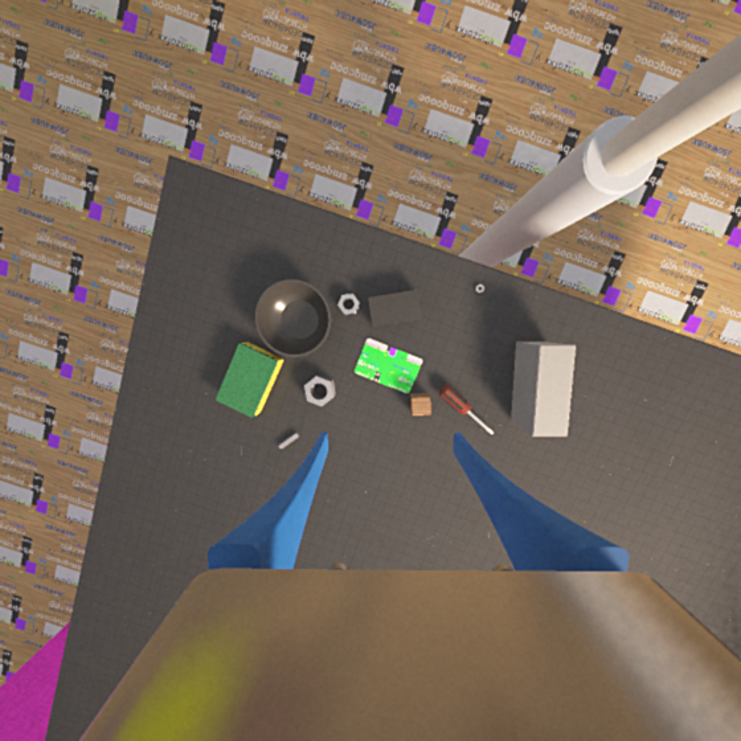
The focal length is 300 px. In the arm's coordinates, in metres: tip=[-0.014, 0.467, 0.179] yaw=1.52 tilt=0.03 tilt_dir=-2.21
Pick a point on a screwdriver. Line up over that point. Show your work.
Screwdriver: pixel (459, 404)
Going straight down, the gripper lands at: (384, 371)
Gap right in the image ≈ 0.106 m
Gap up in the image ≈ -0.044 m
Image right, in the arm's axes = (cos(yaw), sin(yaw)) = (cos(1.52), sin(1.52)) = (0.051, 0.999)
Image up, in the arm's axes = (-sin(yaw), cos(yaw)) = (-0.999, 0.051)
Move = gap right · image right + gap up · image up = 0.106 · (0.051, 0.999) + (-0.044) · (-0.999, 0.051) = (0.049, 0.104) m
New position = tip + move = (-0.014, 0.467) + (0.049, 0.104) = (0.035, 0.571) m
Length of the move = √(0.049² + 0.104²) = 0.115 m
Lined up before the move (within 0.02 m)? 0.115 ≥ 0.02, so no
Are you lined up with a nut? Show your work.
Nut: pixel (316, 397)
Going straight down, the gripper lands at: (384, 371)
Gap right in the image ≈ -0.099 m
Gap up in the image ≈ -0.038 m
Image right, in the arm's axes = (cos(yaw), sin(yaw)) = (cos(1.52), sin(1.52)) = (0.051, 0.999)
Image up, in the arm's axes = (-sin(yaw), cos(yaw)) = (-0.999, 0.051)
Move = gap right · image right + gap up · image up = -0.099 · (0.051, 0.999) + (-0.038) · (-0.999, 0.051) = (0.033, -0.101) m
New position = tip + move = (-0.014, 0.467) + (0.033, -0.101) = (0.019, 0.366) m
Length of the move = √(0.033² + (-0.101)²) = 0.106 m
Lined up (within 0.02 m)? 0.106 ≥ 0.02, so no
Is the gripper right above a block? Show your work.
Block: pixel (420, 404)
Going straight down, the gripper lands at: (384, 371)
Gap right in the image ≈ 0.049 m
Gap up in the image ≈ -0.043 m
Image right, in the arm's axes = (cos(yaw), sin(yaw)) = (cos(1.52), sin(1.52)) = (0.051, 0.999)
Image up, in the arm's axes = (-sin(yaw), cos(yaw)) = (-0.999, 0.051)
Move = gap right · image right + gap up · image up = 0.049 · (0.051, 0.999) + (-0.043) · (-0.999, 0.051) = (0.045, 0.047) m
New position = tip + move = (-0.014, 0.467) + (0.045, 0.047) = (0.031, 0.514) m
Length of the move = √(0.045² + 0.047²) = 0.065 m
Lined up (within 0.02 m)? 0.065 ≥ 0.02, so no
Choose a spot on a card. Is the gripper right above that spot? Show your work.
Card: pixel (388, 365)
Going straight down, the gripper lands at: (384, 371)
Gap right in the image ≈ 0.006 m
Gap up in the image ≈ 0.008 m
Image right, in the arm's axes = (cos(yaw), sin(yaw)) = (cos(1.52), sin(1.52)) = (0.051, 0.999)
Image up, in the arm's axes = (-sin(yaw), cos(yaw)) = (-0.999, 0.051)
Move = gap right · image right + gap up · image up = 0.006 · (0.051, 0.999) + 0.008 · (-0.999, 0.051) = (-0.008, 0.006) m
New position = tip + move = (-0.014, 0.467) + (-0.008, 0.006) = (-0.022, 0.473) m
Length of the move = √((-0.008)² + 0.006²) = 0.010 m
Lined up (within 0.02 m)? 0.010 < 0.02, so yes
